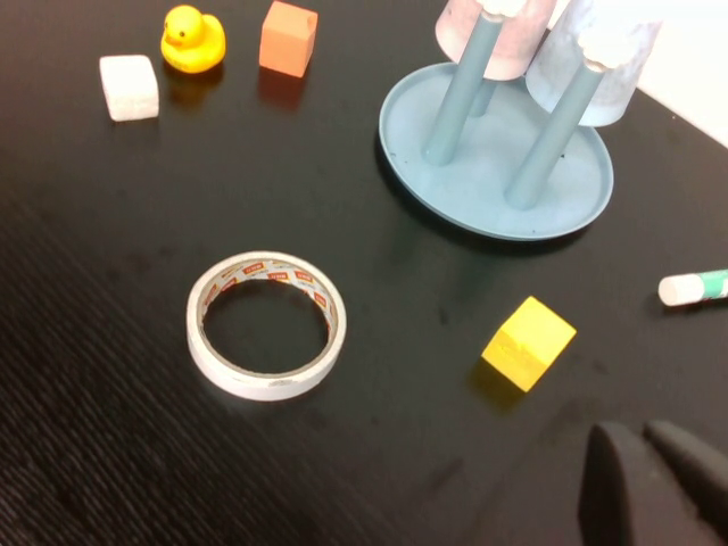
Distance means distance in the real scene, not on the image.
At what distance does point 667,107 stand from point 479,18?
24.7 cm

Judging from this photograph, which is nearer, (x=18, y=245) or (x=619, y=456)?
(x=619, y=456)

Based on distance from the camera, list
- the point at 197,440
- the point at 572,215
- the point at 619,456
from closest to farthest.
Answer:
the point at 619,456 < the point at 197,440 < the point at 572,215

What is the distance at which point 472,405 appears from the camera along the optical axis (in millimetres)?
373

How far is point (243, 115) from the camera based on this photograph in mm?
455

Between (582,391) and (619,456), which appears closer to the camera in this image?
(619,456)

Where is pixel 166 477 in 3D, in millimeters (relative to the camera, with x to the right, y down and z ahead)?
(-86, 90, 317)

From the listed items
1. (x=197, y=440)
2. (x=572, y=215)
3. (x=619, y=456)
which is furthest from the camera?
(x=572, y=215)

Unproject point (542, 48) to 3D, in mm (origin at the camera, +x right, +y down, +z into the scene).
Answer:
(116, -144, 428)

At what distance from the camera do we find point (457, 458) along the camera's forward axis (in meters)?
0.35

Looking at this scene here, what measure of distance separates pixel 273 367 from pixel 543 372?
0.15 meters

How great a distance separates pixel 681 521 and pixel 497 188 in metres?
0.40

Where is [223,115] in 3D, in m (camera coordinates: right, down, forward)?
(-0.086, -0.109, 0.451)

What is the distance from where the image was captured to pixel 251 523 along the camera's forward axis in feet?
1.03

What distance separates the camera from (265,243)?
40.3 cm

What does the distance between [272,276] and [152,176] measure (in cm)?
10.0

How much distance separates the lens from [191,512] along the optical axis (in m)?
0.31

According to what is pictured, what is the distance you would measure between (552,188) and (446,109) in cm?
9.7

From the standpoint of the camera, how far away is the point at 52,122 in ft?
1.37

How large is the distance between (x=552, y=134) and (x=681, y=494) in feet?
1.18

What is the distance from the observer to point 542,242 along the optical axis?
0.45 metres

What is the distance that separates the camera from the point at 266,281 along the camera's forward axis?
1.263 ft

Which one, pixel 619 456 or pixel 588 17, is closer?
pixel 619 456
